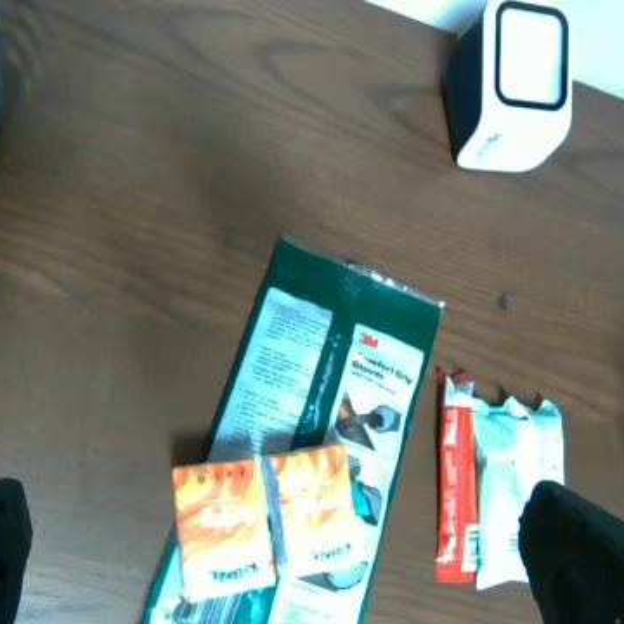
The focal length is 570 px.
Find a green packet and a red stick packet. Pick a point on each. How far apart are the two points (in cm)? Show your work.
Green packet: at (323, 387), depth ≈ 40.2 cm
Red stick packet: at (458, 539), depth ≈ 39.5 cm
Offset across the image ≈ 14.3 cm
Depth offset = 40.2 - 39.5 = 0.7 cm
Distance = √(offset across the image² + depth offset²) = √(14.3² + 0.7²) = 14.3 cm
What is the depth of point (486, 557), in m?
0.393
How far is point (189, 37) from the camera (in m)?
0.468
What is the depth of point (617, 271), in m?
0.518
